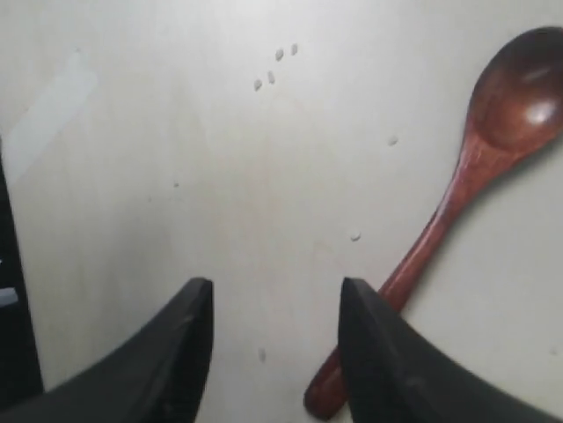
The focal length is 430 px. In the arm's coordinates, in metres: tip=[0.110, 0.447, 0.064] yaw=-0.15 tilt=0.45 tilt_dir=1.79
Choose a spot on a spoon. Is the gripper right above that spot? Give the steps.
Spoon: pixel (515, 114)
Spot straight below the gripper: (303, 278)
Offset right in the image: about 0.085 m
Offset up in the image: about 0.068 m
Image right, in the arm's axes = (cos(yaw), sin(yaw)) = (cos(-0.15), sin(-0.15)) = (0.989, -0.149)
Image up, in the arm's axes = (-sin(yaw), cos(yaw)) = (0.149, 0.989)
Move = offset right * image right + offset up * image up = 0.085 * (0.989, -0.149) + 0.068 * (0.149, 0.989) = (0.094, 0.055) m
Target = tip + move = (0.110, 0.447) + (0.094, 0.055) = (0.204, 0.502) m
Distance to move = sqrt(0.094^2 + 0.055^2) = 0.109 m
Lined up (within 0.02 m)? 0.109 >= 0.02, so no
